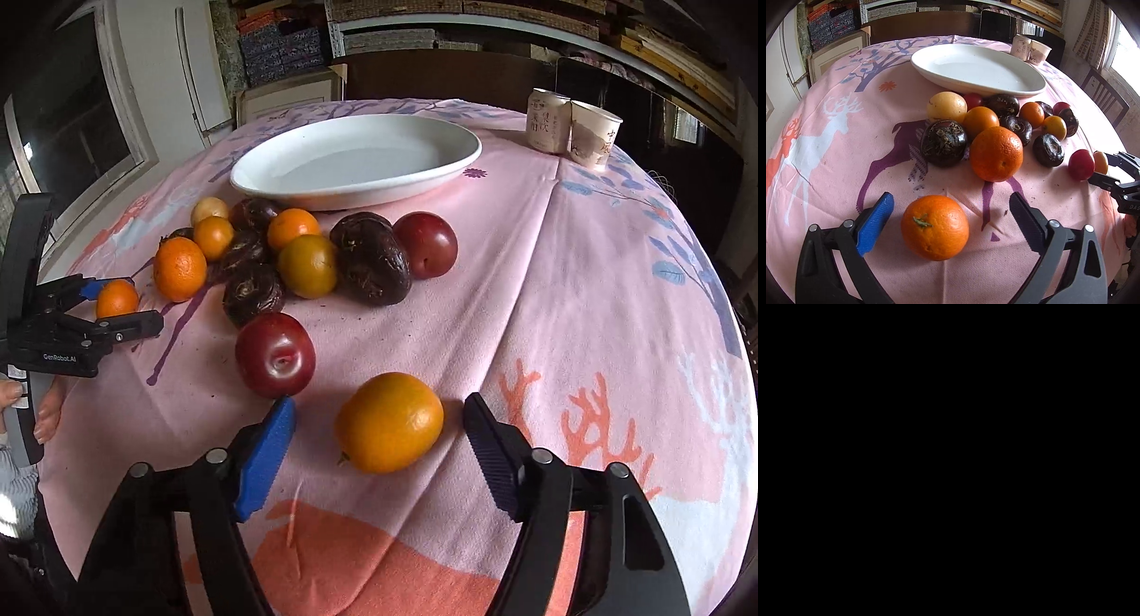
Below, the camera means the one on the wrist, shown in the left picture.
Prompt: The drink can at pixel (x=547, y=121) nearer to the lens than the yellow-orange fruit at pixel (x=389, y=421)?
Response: no

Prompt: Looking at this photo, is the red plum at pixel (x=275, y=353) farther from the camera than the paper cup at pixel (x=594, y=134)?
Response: no

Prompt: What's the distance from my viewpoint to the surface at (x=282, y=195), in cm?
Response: around 18.6 centimetres

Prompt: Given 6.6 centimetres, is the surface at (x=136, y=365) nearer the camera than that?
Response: no

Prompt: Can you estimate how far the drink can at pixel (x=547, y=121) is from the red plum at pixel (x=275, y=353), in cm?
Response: around 40.9 centimetres

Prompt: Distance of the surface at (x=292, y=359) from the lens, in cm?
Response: around 11.8 centimetres

